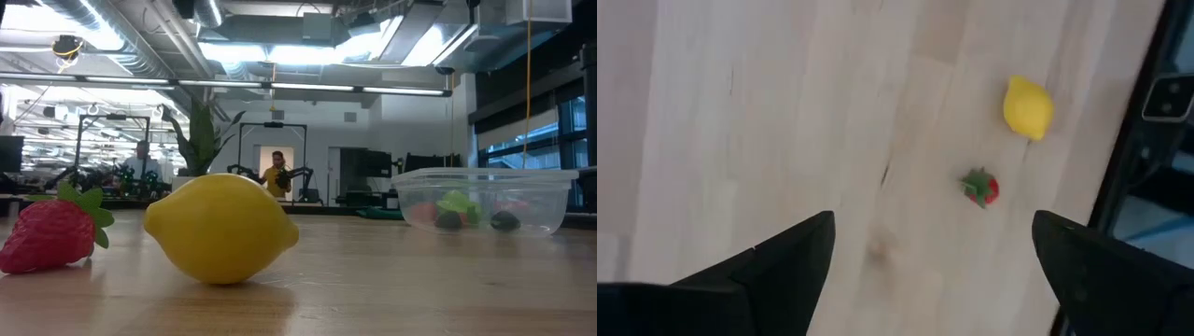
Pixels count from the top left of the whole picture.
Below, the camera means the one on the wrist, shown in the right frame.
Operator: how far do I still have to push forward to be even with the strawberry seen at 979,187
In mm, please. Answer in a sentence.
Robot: The axial distance from the jaws to the strawberry seen at 979,187 is 188 mm.
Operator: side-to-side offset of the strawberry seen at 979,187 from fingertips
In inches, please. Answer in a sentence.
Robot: The left/right displacement of the strawberry seen at 979,187 relative to the tool tip is 2.9 in to the right.
